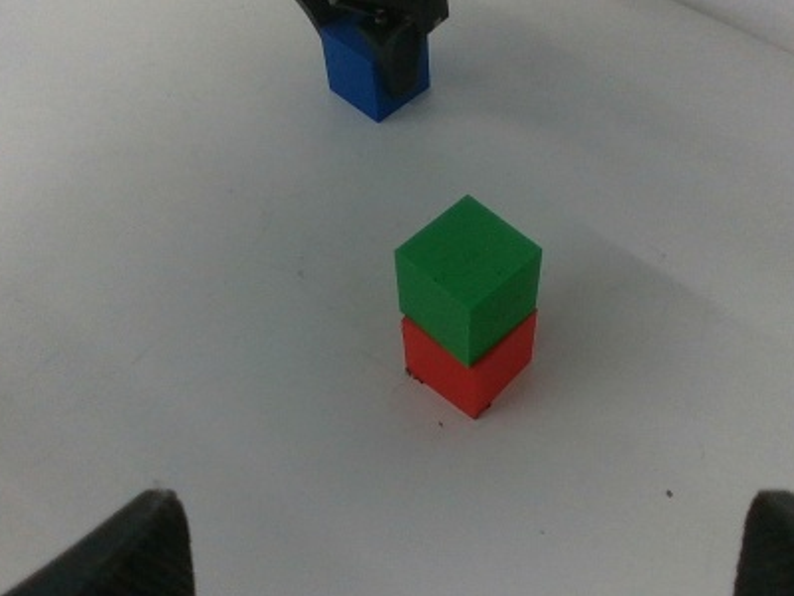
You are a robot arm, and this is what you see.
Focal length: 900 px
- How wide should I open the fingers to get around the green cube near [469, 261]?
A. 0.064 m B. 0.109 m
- A.
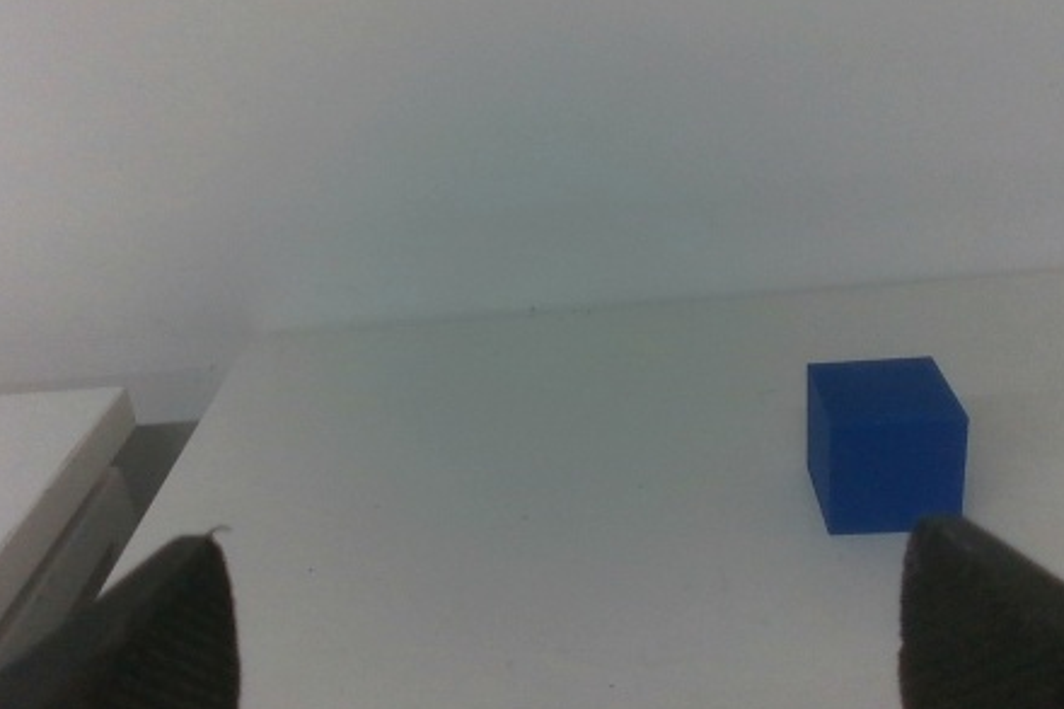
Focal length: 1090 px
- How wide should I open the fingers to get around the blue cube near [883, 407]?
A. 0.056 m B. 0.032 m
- A.
